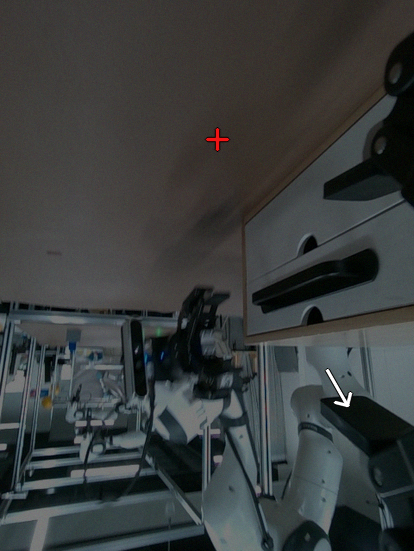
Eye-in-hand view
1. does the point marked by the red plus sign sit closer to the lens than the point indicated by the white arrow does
no
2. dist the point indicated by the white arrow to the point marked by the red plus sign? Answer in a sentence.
The point marked by the red plus sign lies at a distance from the point indicated by the white arrow of about 0.304 m.
